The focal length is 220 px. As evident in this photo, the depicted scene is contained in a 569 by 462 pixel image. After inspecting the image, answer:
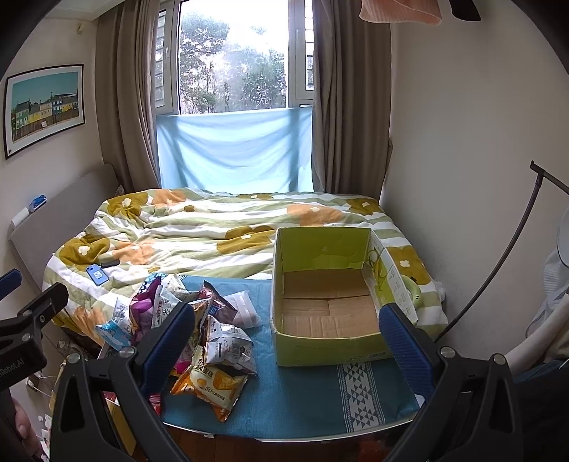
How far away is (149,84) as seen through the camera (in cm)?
108.9

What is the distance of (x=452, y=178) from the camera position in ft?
2.406

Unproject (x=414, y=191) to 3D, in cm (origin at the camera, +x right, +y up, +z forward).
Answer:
(73.1, 23.3, 106.7)

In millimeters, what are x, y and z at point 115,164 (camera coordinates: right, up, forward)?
(-1315, 541, 1281)

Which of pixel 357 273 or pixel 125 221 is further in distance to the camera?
pixel 125 221

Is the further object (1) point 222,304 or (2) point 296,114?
(2) point 296,114

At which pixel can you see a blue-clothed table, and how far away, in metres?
(302,392), 0.303 metres

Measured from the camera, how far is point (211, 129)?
1.427 meters

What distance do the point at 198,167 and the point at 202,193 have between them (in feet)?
0.926

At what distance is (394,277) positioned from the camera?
40.0 centimetres

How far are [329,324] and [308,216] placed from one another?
0.752 meters

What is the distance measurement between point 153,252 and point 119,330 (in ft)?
2.229

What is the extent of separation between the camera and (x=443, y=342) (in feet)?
2.170

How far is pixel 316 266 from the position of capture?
568mm

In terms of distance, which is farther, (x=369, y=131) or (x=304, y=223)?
(x=369, y=131)

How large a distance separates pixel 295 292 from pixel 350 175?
125.1cm

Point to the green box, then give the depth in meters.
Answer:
[331, 342], 0.285 meters

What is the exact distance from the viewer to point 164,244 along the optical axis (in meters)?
0.989

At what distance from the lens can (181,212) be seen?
117.1cm
